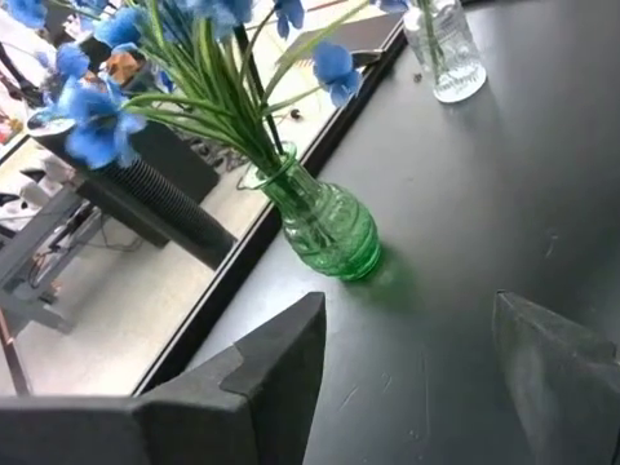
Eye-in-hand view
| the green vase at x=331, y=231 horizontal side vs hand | left |
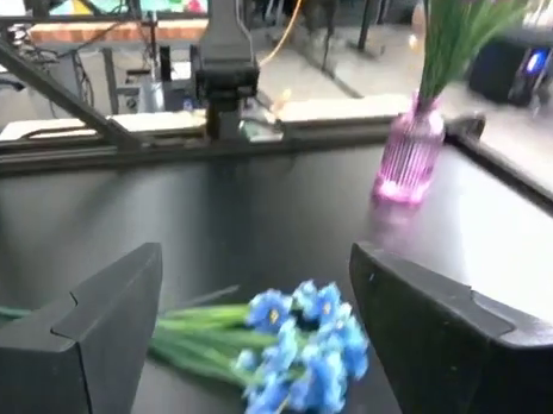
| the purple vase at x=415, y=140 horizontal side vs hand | right |
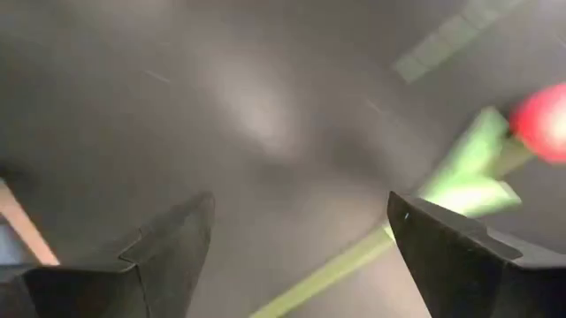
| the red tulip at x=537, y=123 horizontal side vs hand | right |
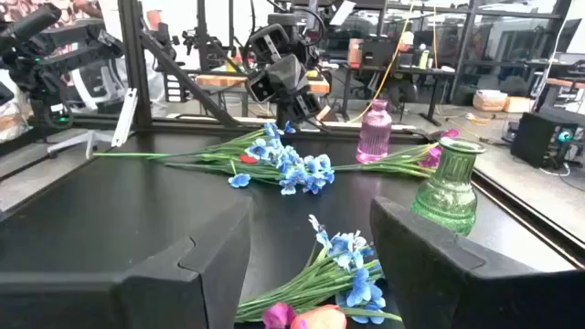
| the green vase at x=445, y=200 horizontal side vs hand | right |
